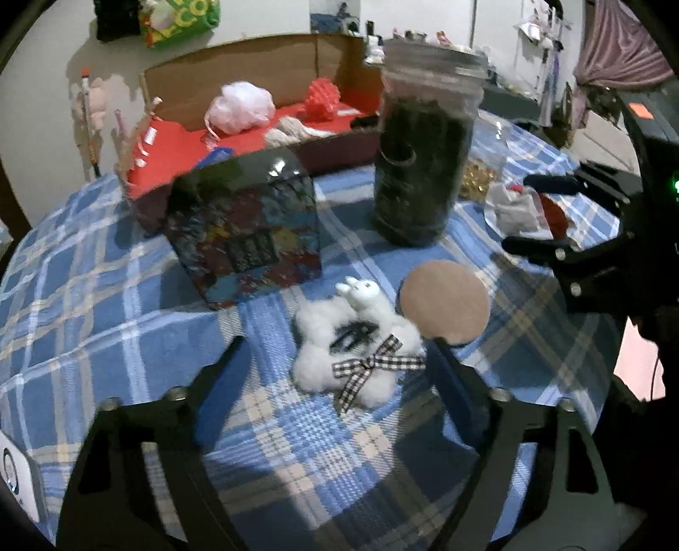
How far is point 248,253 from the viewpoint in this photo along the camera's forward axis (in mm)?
118

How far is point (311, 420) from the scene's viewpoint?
100mm

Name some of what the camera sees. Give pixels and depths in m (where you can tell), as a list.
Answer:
- red knit (322, 96): 0.308 m
- white fluffy toy (314, 343): 0.113 m
- pale pouf (241, 108): 0.274 m
- flowered tin (246, 241): 0.112 m
- blue plaid tablecloth (85, 305)

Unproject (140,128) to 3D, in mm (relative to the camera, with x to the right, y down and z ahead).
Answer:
(-218, -158, 196)

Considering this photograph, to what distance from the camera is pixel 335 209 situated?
0.630 ft

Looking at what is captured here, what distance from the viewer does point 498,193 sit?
0.605ft

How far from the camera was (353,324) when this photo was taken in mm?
122

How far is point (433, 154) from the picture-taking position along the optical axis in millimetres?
121

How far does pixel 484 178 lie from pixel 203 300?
9.26 inches

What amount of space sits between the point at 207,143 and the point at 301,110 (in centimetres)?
17.4

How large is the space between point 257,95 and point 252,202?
11.34 inches

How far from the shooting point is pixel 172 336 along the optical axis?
120 mm

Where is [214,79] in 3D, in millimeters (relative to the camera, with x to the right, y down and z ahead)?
(-188, -293, 289)

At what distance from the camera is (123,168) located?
133 mm

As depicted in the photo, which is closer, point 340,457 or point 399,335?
point 340,457

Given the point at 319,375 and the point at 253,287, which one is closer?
the point at 319,375

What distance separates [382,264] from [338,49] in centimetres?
42.4

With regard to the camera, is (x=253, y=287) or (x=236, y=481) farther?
(x=253, y=287)
